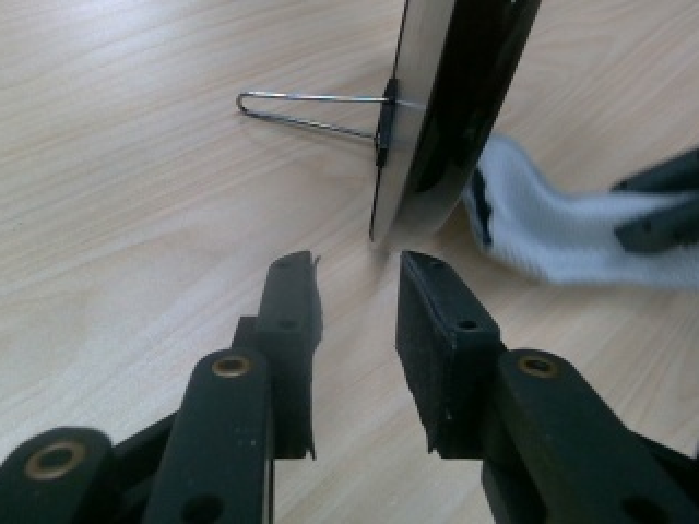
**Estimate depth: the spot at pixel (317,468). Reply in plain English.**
The z-distance from the camera to the spot at pixel (317,468) is 16.8 cm.

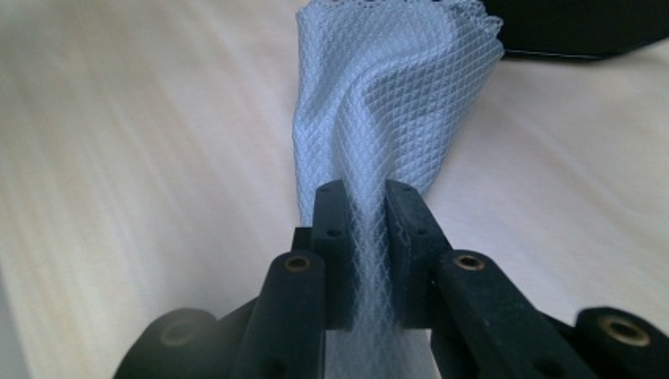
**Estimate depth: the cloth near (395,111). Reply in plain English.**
The z-distance from the camera to the cloth near (395,111) is 9.5 cm.

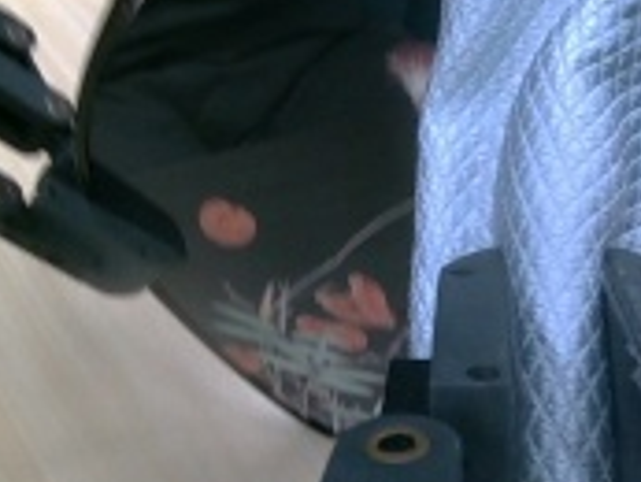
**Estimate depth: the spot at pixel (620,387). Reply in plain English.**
The z-distance from the camera to the spot at pixel (620,387) is 7.9 cm.

